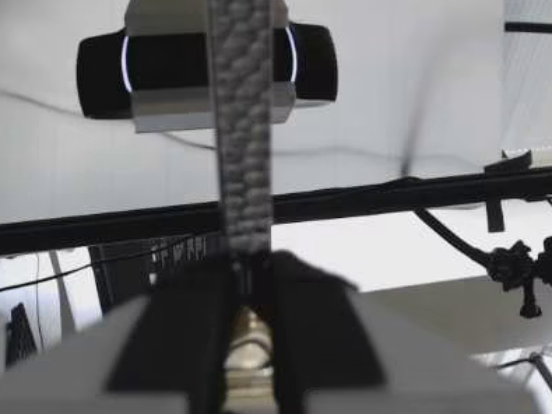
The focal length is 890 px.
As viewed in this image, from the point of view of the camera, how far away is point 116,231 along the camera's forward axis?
73.1 cm

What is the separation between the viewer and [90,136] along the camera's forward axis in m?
0.885

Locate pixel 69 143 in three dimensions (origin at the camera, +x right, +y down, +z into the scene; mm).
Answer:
(-205, -63, 882)

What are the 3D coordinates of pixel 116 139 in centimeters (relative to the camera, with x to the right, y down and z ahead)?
(-15.9, -6.8, 89.2)

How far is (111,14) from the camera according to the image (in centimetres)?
85.9

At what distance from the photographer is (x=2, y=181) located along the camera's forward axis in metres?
0.876

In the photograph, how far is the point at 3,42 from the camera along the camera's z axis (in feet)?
2.767

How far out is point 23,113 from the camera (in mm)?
864

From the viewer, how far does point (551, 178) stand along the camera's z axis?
744 millimetres

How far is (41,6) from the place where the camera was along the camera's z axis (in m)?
0.843

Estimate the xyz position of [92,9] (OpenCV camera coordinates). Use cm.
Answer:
(-17.5, -18.9, 85.3)

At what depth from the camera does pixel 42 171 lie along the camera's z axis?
34.76 inches
